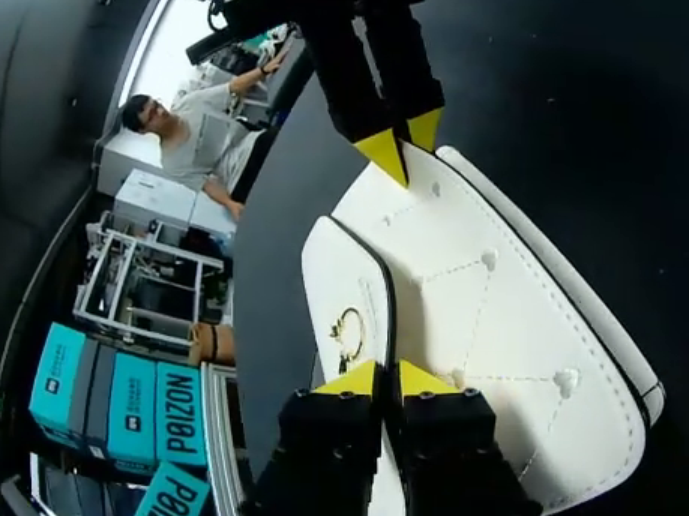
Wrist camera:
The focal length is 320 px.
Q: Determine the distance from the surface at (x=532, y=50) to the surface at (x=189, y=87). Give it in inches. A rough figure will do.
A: About 200 in.
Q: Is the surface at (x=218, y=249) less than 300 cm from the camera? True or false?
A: False.
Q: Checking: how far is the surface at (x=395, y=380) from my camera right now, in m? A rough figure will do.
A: About 0.10 m.
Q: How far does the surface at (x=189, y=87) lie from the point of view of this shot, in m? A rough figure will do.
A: About 3.88 m.
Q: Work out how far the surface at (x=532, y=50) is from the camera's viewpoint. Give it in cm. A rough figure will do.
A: About 15 cm.
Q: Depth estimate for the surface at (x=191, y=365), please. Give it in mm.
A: About 964 mm.
